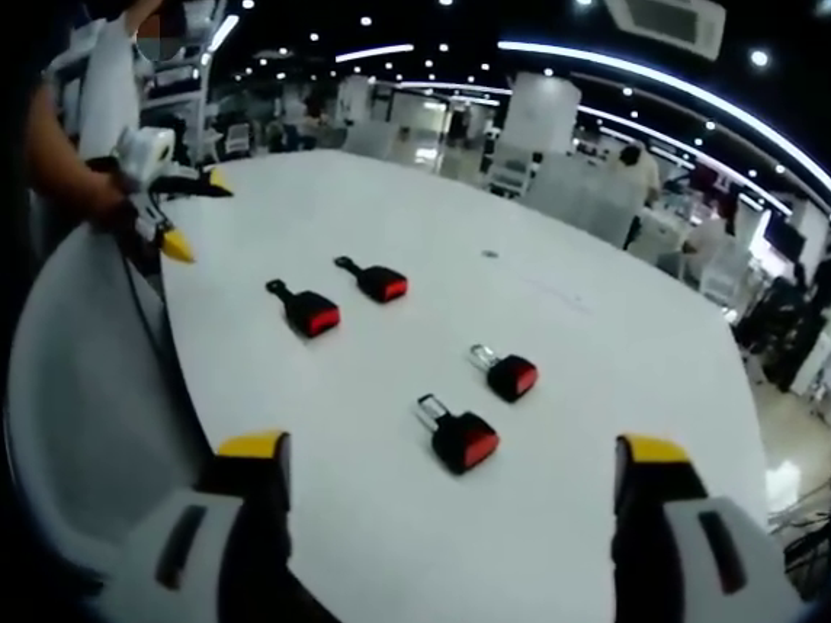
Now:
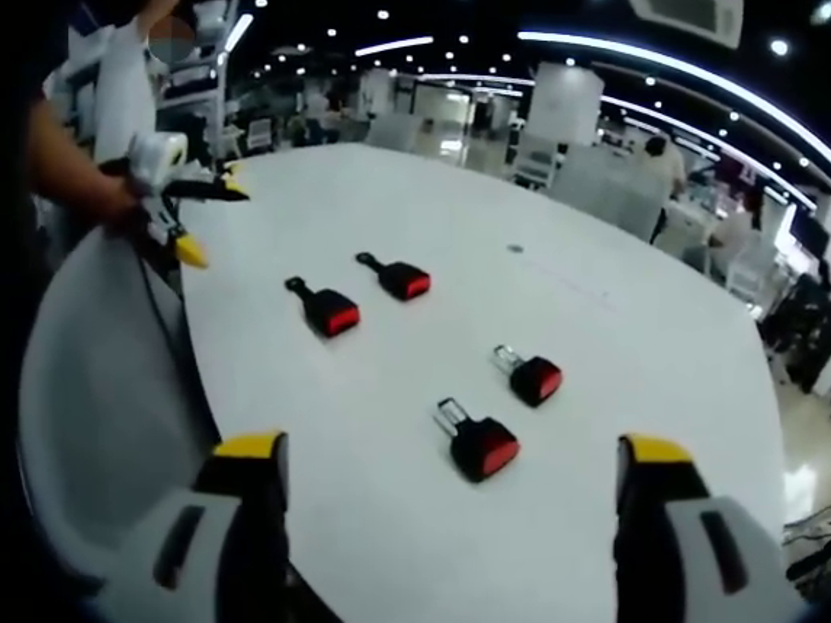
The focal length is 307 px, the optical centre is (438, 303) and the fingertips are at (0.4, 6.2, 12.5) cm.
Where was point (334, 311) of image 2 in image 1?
[316, 312]
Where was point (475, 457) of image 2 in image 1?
[457, 450]
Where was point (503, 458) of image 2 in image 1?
[483, 451]
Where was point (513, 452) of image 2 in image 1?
[493, 445]
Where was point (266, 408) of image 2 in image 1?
[249, 406]
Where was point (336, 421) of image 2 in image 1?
[319, 418]
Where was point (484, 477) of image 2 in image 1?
[466, 469]
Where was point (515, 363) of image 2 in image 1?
[491, 362]
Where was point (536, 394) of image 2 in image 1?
[513, 390]
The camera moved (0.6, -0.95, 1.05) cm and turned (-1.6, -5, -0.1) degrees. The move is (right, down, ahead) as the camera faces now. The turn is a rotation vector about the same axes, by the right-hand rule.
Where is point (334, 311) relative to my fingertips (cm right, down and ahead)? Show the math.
Match in image 1: (316, 312)
Lens distortion: too large to triangulate
Depth by eye ≈ 34.4 cm
Right of the camera ≈ -12.1 cm
Down from the camera ≈ 1.0 cm
From the fingertips = (right, down, depth) - fingertips = (-12.1, 1.0, 34.4) - (0.4, 6.2, 12.5) = (-12.5, -5.2, 21.9) cm
Would closing now pinch that exact spot? no
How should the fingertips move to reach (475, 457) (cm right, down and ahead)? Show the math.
Match in image 1: (457, 450)
Lens distortion: too large to triangulate
Depth by eye ≈ 22.9 cm
Right of the camera ≈ 3.0 cm
Down from the camera ≈ 12.6 cm
From the fingertips = (right, down, depth) - fingertips = (3.0, 12.6, 22.9) - (0.4, 6.2, 12.5) = (2.6, 6.4, 10.4) cm
Would closing now pinch that exact spot? no
